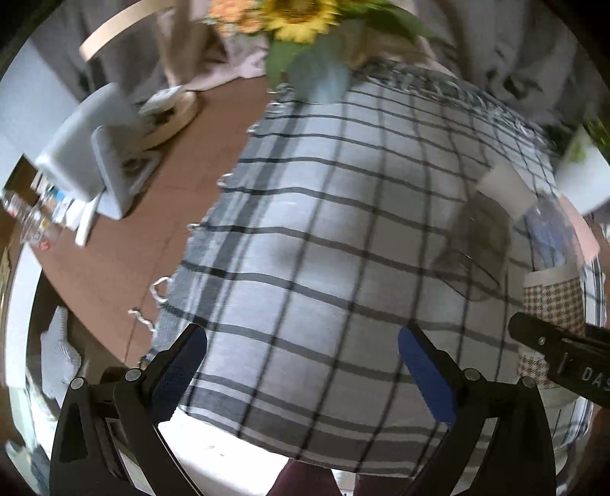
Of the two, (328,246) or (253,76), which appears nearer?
(328,246)

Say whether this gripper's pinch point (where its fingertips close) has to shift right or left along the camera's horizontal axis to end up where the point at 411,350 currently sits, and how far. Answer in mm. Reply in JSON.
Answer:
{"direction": "right", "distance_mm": 49}

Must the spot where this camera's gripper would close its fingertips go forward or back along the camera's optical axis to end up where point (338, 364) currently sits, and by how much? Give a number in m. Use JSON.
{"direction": "forward", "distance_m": 0.059}

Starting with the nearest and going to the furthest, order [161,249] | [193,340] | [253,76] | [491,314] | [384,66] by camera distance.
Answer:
1. [193,340]
2. [491,314]
3. [161,249]
4. [384,66]
5. [253,76]

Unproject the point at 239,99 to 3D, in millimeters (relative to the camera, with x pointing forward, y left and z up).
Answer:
(380, 126, 319)

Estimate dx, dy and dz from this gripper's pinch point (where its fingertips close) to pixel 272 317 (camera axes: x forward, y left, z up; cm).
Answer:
(8.0, 2.7, -1.9)

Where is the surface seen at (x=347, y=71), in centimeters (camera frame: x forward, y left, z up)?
(27.5, -7.2, 29.3)

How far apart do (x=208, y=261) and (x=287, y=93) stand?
33.5 centimetres

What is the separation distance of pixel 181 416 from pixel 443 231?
1.135 ft

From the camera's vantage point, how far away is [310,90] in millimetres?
310

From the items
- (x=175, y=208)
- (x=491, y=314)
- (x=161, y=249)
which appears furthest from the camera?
(x=175, y=208)

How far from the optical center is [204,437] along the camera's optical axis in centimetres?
17.1

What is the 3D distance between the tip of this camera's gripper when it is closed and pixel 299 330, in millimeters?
79

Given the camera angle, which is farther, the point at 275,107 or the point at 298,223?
the point at 275,107

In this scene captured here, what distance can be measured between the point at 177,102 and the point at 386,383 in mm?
581

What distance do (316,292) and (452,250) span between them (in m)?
0.155

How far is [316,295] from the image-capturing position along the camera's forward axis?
0.215 m

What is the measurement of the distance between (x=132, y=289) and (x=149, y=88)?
23.85 inches

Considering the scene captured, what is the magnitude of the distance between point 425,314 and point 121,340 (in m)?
0.352

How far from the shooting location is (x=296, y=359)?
19.4 cm

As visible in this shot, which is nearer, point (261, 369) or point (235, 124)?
point (261, 369)

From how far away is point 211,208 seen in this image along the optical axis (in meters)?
0.269

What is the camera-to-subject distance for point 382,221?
0.776ft

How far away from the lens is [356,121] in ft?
0.997

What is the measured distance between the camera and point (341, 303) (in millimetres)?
210

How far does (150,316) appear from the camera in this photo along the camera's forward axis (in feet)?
0.745

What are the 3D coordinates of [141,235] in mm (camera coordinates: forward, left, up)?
(274, 227, 34)
